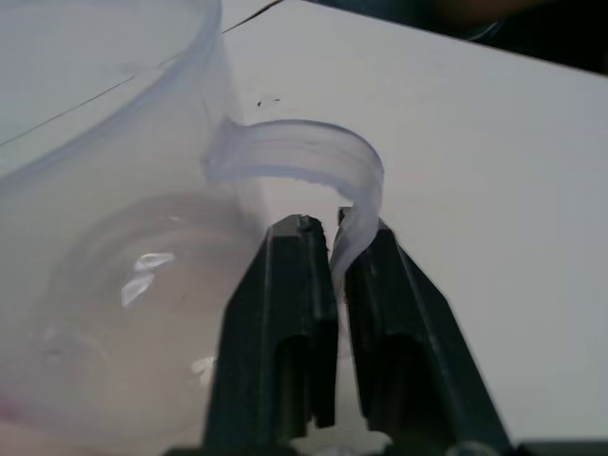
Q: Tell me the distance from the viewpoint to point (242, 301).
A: Looks like 6.7 centimetres.
